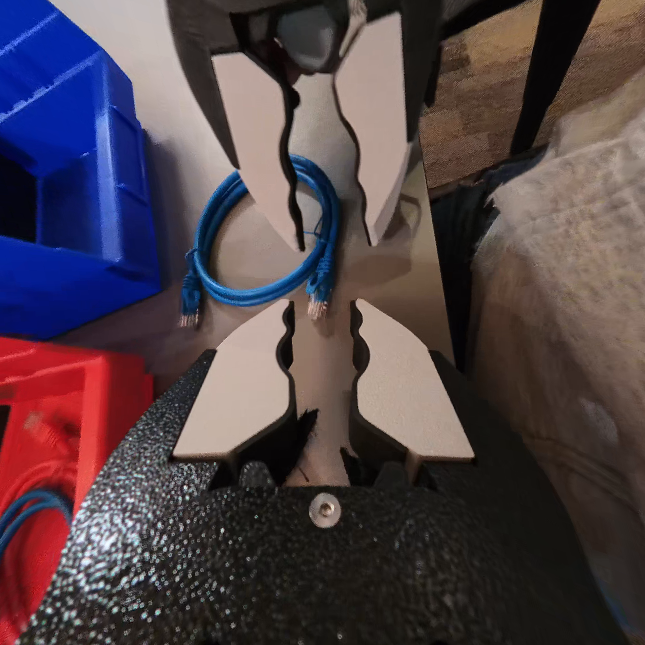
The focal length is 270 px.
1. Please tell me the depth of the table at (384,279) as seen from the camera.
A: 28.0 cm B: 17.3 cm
B
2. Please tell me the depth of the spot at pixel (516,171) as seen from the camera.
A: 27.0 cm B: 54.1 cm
A
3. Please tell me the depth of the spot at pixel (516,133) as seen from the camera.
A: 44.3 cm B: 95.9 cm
A
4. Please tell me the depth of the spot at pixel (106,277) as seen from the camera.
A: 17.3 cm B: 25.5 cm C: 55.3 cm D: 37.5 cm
A
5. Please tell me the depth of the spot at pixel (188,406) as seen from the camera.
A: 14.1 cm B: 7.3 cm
B
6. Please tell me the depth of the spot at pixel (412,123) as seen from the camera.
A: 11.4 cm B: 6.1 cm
A
